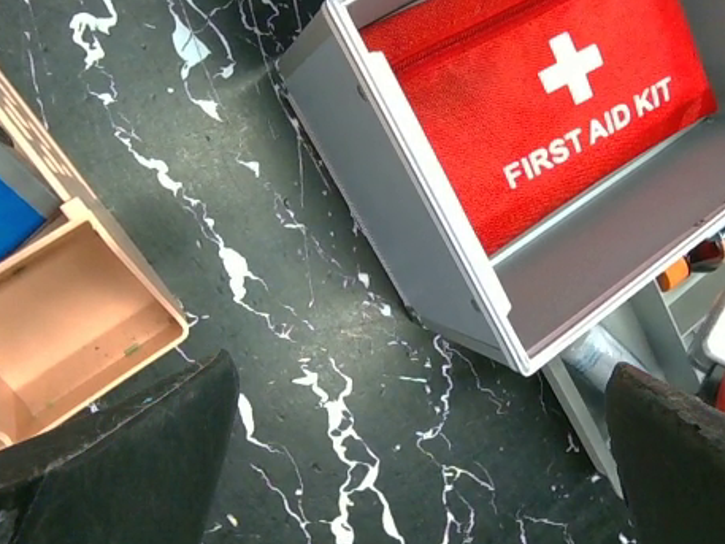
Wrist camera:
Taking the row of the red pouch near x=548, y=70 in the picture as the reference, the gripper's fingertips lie below it.
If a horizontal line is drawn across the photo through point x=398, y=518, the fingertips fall above it.
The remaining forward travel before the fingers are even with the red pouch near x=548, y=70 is 220 millimetres.
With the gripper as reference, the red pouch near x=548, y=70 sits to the right.
